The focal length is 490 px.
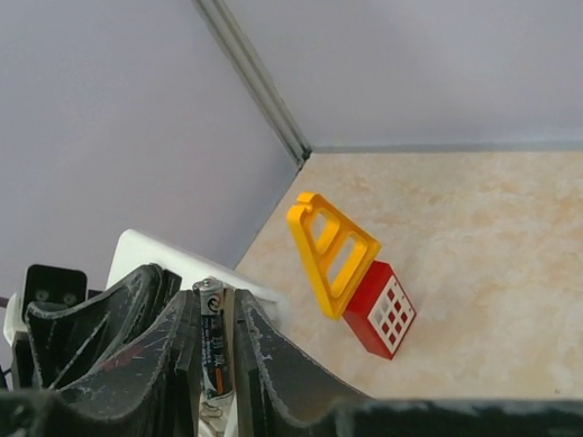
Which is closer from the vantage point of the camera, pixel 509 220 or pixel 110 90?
pixel 509 220

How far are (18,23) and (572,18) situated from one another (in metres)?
0.61

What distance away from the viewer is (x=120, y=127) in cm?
66.1

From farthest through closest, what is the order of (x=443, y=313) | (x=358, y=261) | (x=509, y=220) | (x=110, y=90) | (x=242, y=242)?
(x=242, y=242)
(x=110, y=90)
(x=509, y=220)
(x=443, y=313)
(x=358, y=261)

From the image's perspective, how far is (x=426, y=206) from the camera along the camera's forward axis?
2.220 ft

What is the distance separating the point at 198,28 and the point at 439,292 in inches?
20.53

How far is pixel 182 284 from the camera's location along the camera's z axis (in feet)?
0.73

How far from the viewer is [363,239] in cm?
50.5

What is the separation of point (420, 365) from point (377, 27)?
428mm

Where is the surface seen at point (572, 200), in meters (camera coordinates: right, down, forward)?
(0.310, -0.019, 0.584)

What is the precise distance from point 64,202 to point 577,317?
23.21 inches

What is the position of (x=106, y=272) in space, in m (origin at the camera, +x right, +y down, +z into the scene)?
(-0.264, 0.077, 0.661)

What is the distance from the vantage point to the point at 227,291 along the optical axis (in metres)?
0.14

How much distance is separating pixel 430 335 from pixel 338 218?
182mm

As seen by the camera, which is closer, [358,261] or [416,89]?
[358,261]

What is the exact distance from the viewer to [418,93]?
0.71 metres

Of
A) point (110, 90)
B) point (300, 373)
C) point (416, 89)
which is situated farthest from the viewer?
point (416, 89)

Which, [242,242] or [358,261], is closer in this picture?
[358,261]

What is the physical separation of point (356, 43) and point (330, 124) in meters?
0.18

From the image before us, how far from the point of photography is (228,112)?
0.81 m

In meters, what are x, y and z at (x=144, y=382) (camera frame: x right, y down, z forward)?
(-0.024, 0.027, 0.076)

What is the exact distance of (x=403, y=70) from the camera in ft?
2.28

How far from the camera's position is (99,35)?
626mm
